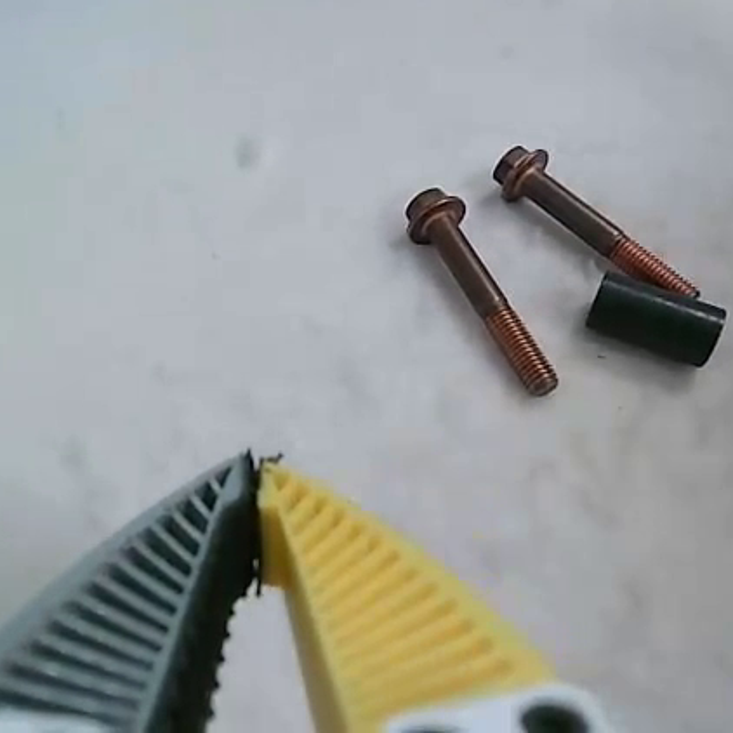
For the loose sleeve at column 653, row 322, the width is 0.7 inches.
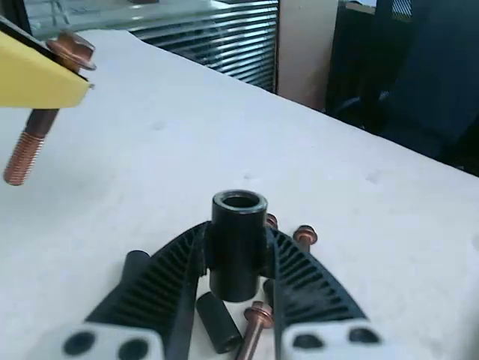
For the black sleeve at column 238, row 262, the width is 0.9 inches.
